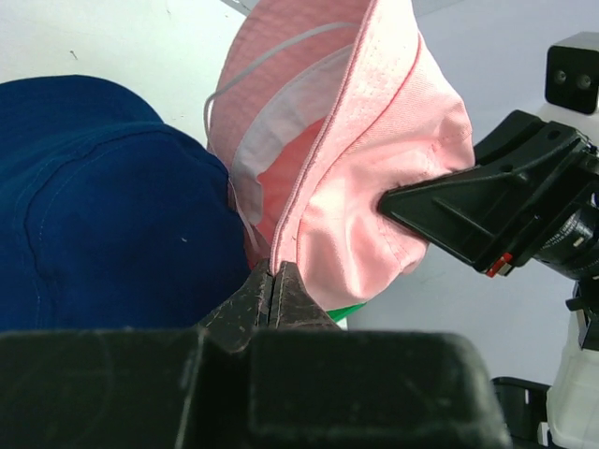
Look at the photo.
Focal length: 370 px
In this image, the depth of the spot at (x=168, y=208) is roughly 18.6 centimeters.
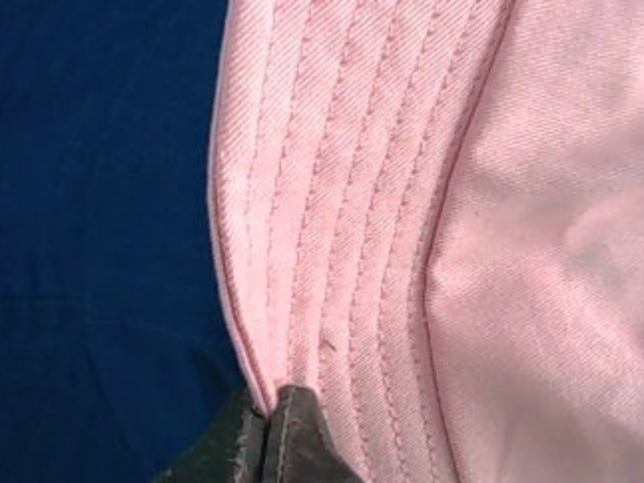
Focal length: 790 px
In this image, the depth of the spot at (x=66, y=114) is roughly 18.6 centimeters.
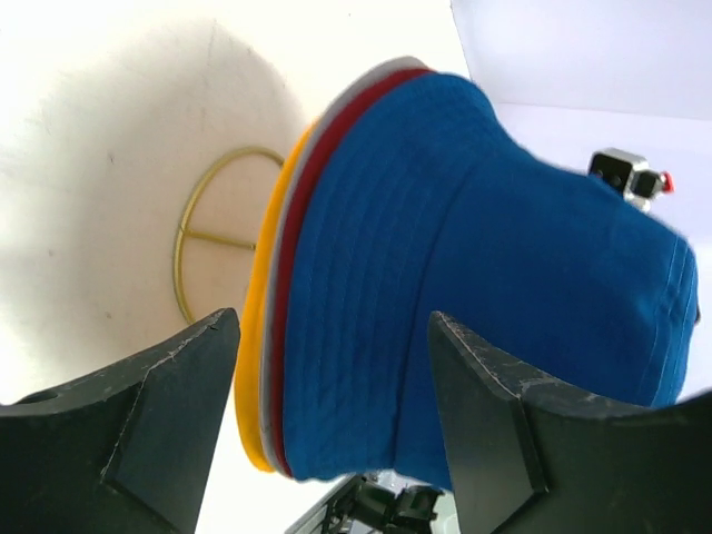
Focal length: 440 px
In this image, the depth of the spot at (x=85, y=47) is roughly 18.9 centimeters.
